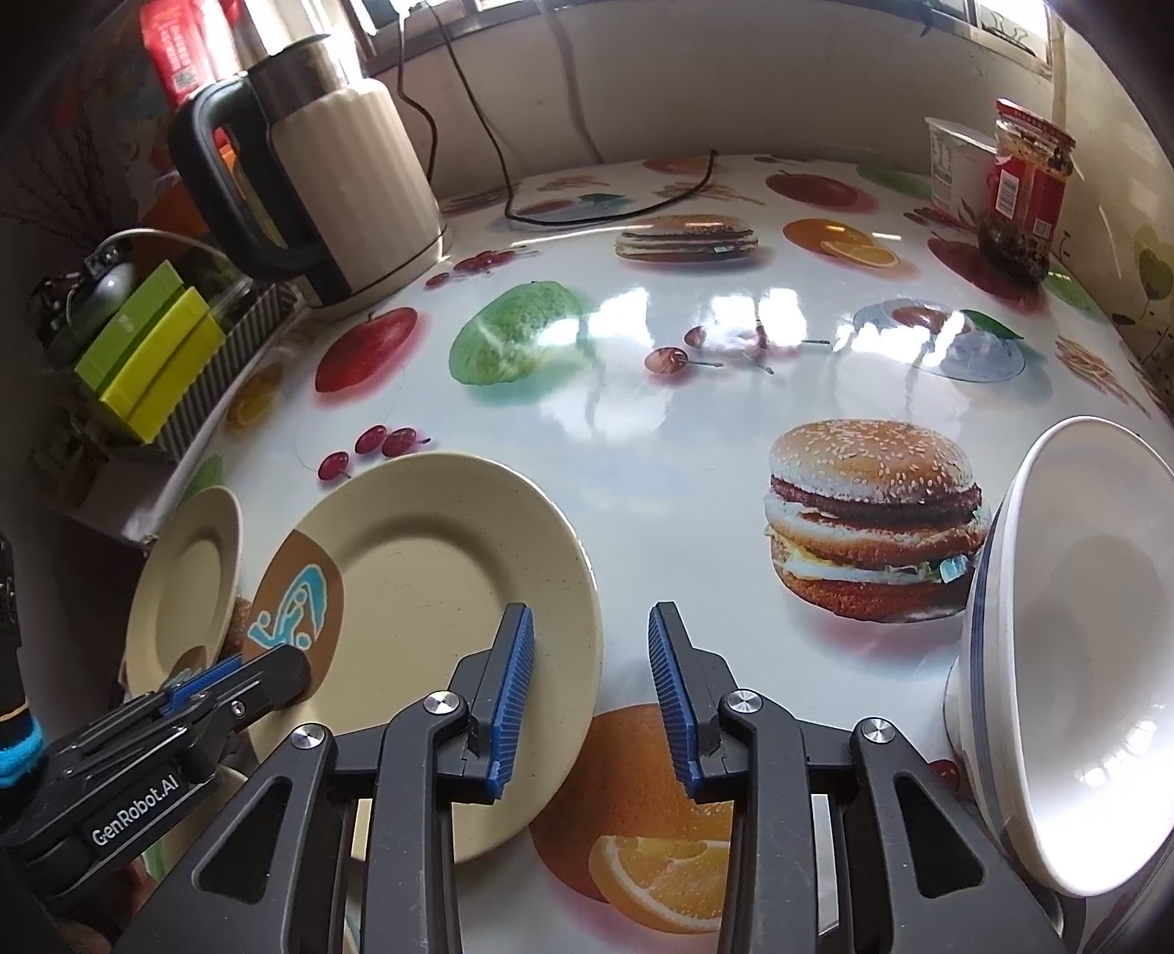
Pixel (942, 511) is 0 mm above the table.
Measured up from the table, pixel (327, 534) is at 15 mm.
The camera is 137 mm above the table.
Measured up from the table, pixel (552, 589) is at 16 mm.
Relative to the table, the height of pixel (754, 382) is 0 mm.
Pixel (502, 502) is 17 mm above the table.
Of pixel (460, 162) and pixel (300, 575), pixel (460, 162) is higher.
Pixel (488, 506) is 16 mm above the table.
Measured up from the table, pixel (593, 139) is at 25 mm.
